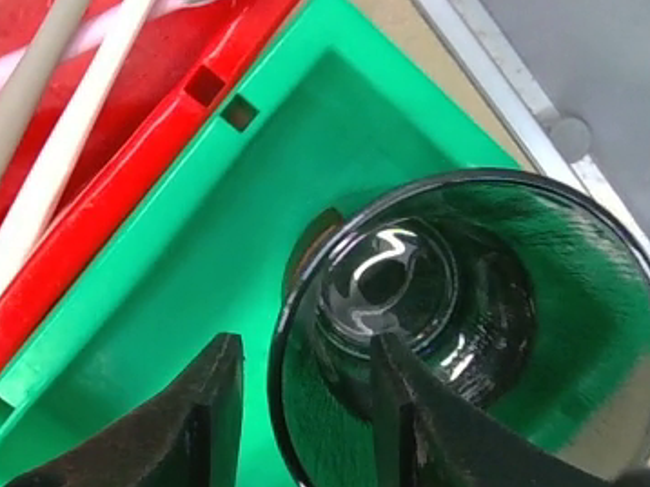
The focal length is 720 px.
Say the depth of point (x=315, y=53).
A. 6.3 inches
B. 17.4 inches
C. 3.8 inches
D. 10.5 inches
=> A
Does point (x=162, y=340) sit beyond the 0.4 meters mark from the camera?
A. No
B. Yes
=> A
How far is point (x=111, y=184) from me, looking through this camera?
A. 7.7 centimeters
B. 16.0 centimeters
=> B
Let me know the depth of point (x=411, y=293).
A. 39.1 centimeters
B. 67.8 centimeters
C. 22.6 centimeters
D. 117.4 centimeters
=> C
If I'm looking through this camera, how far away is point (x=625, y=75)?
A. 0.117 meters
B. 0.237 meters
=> B
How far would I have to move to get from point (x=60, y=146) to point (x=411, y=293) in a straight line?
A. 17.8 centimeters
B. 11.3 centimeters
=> B
